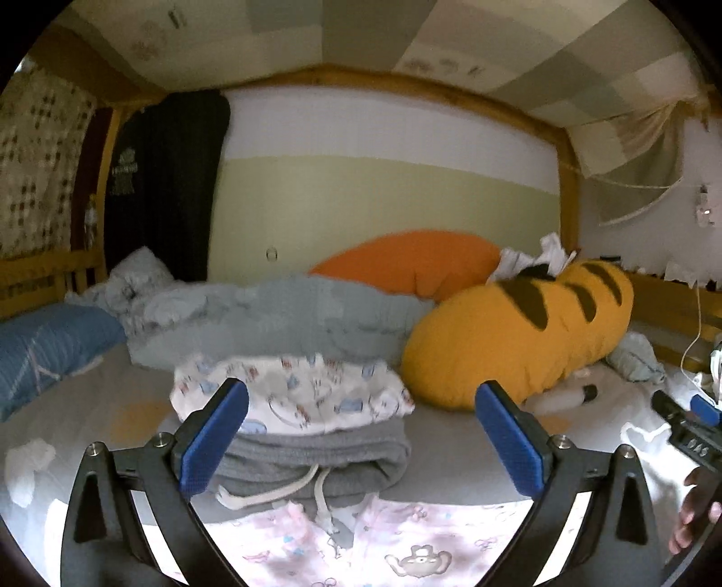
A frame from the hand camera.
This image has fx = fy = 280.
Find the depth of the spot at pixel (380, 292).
Somewhere near 72.3 centimeters.
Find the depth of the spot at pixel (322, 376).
Somewhere near 31.5 centimeters.
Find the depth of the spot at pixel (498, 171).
Somewhere near 94.0 centimeters.
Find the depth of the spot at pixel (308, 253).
Somewhere near 89.6 centimeters.
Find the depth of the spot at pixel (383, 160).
Somewhere near 87.0 centimeters.
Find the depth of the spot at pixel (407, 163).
Somewhere near 88.4 centimeters.
